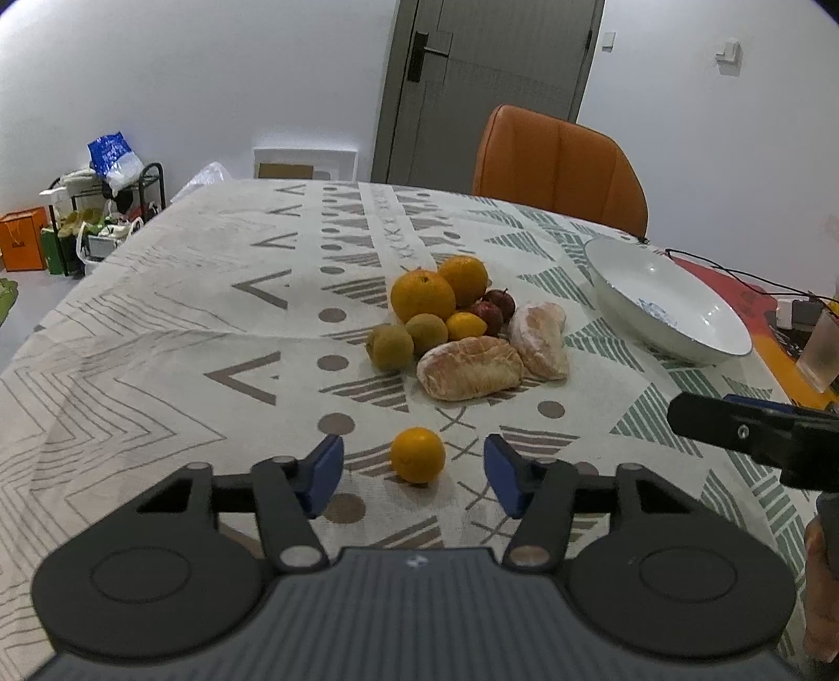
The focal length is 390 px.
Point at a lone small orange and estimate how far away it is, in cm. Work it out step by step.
Position in the image: (417, 454)
Edges: (413, 485), (422, 427)
Size in pixels = sqrt((422 - 413)^2 + (485 - 427)^2) = 59 px
Physical size ≈ 2.6 cm
Distance = focal length * physical size / size in pixels = 390 * 2.6 / 59 = 17.2 cm
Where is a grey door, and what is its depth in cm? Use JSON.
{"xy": [487, 78], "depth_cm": 136.1}
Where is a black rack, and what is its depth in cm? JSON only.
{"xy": [105, 209], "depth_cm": 128.4}
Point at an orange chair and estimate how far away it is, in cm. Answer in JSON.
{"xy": [561, 162], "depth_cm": 77.8}
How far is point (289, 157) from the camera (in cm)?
146.3
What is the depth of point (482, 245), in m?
0.39
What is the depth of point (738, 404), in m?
0.11
